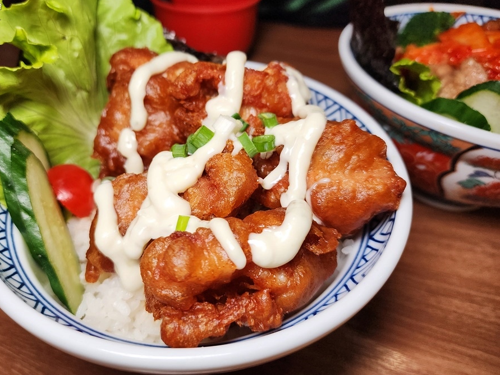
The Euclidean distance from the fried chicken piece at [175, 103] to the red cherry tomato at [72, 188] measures 6.1cm.
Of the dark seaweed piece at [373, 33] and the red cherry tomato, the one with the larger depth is the dark seaweed piece.
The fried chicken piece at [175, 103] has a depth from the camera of 28.8cm.
